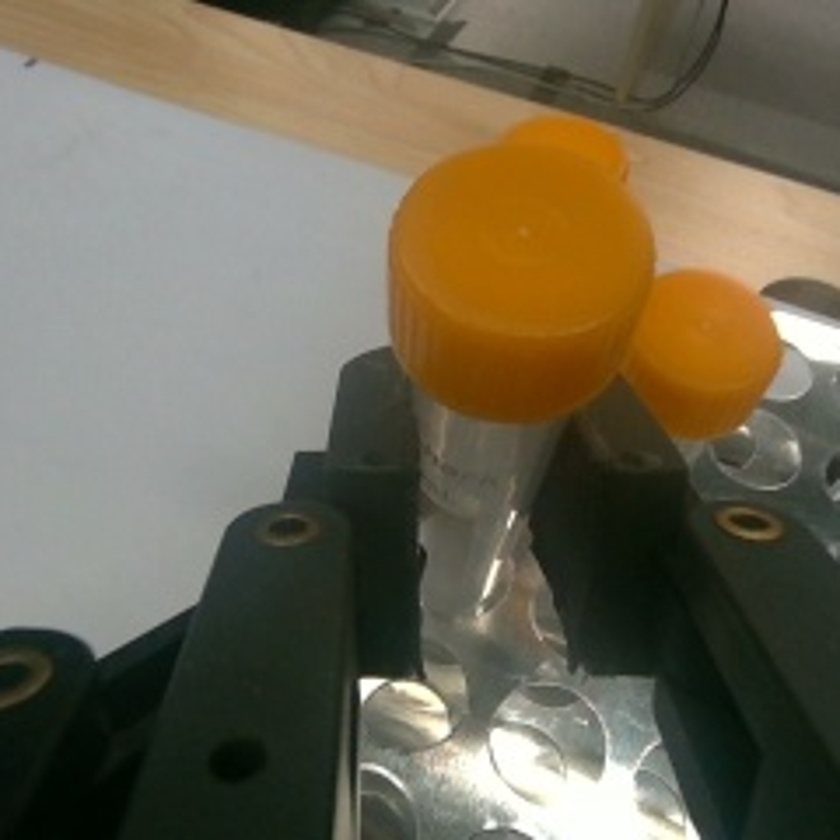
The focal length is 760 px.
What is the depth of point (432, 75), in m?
0.380
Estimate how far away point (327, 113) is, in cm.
35.9
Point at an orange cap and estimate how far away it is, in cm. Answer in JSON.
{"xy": [519, 236], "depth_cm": 5.3}
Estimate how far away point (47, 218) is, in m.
0.282
